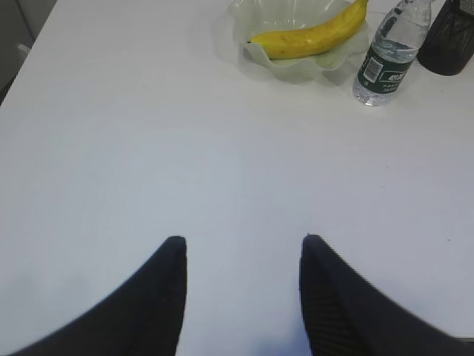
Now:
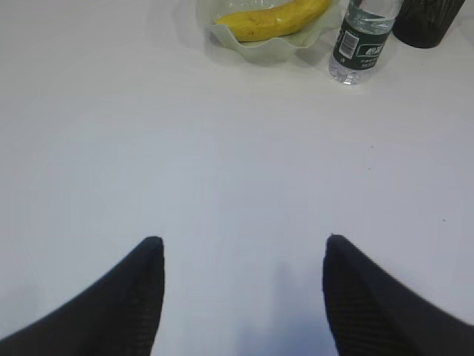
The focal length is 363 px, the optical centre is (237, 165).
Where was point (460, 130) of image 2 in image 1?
[473, 156]
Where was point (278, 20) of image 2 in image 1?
[308, 41]
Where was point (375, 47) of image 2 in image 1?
[398, 74]
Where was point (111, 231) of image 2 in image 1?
[147, 224]
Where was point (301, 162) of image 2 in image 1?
[320, 176]
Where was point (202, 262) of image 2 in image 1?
[225, 259]
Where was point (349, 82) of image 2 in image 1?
[370, 104]
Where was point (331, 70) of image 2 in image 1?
[354, 90]
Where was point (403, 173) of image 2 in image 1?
[415, 193]
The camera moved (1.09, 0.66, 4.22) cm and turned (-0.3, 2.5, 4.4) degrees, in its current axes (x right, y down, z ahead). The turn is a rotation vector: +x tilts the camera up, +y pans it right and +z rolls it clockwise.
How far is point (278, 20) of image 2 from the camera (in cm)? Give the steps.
Match in image 1: (308, 41)
Lens distortion: small
With the camera's turn undone = (308, 41) rotated by (0.3, -2.5, -4.4) degrees = (282, 35)
Shift in y = 35 - 20 = 15 px
Pixels from centre = 35 - 165 = -130 px
Depth = (focal length * move down - pixels from centre * move ahead) / shift = (363 * 0.66 - (-130) * 4.22) / 15 = (239.58 - (-548.6)) / 15 = 788.18 / 15 = 52.5 cm
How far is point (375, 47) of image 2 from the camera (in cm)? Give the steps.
Match in image 1: (398, 74)
Lens distortion: small
With the camera's turn undone = (398, 74) rotated by (0.3, -2.5, -4.4) degrees = (372, 62)
Shift in y = 62 - 47 = 15 px
Pixels from centre = 62 - 165 = -103 px
Depth = (focal length * move down - pixels from centre * move ahead) / shift = (363 * 0.66 - (-103) * 4.22) / 15 = (239.58 - (-434.66)) / 15 = 674.24 / 15 = 44.9 cm
